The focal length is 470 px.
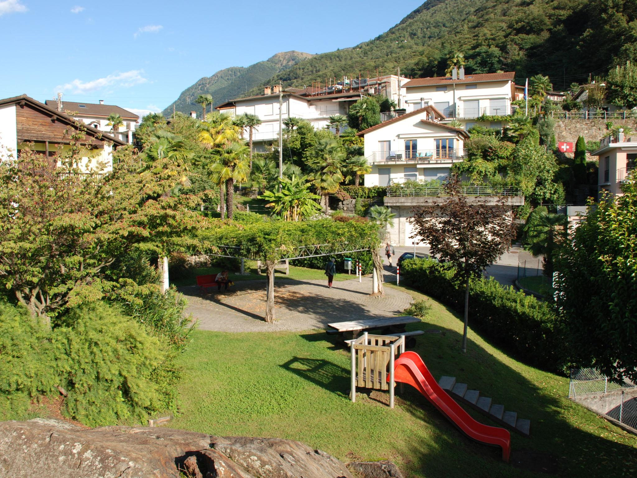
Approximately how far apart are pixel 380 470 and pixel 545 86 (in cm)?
7090

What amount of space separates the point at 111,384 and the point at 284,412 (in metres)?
3.40

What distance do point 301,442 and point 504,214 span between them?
30.3 feet

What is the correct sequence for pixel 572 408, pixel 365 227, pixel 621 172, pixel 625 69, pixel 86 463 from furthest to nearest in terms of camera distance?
pixel 625 69 → pixel 621 172 → pixel 365 227 → pixel 572 408 → pixel 86 463

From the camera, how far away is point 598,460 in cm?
970

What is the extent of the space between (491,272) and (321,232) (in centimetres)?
1811

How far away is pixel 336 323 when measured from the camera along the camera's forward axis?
15.3m

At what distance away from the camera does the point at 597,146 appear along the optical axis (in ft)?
163

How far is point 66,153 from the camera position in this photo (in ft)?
39.2

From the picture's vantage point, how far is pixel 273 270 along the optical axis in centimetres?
1744

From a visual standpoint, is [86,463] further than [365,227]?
No

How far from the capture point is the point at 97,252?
10.8 m

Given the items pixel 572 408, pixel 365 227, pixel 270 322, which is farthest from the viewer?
pixel 365 227

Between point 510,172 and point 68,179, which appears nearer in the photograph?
point 68,179

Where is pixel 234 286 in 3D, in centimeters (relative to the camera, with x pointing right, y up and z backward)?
(-443, -247, -2483)

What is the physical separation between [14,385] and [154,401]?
2.43 m

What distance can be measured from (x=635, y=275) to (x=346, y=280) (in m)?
19.6

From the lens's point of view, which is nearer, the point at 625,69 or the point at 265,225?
the point at 265,225

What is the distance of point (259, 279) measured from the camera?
2720 cm

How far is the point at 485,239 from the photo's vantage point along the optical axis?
45.3 ft

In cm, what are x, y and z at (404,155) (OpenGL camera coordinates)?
(849, 830, -4688)

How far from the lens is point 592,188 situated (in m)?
44.7

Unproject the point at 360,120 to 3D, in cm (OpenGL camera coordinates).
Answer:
(549, 1535, -6125)
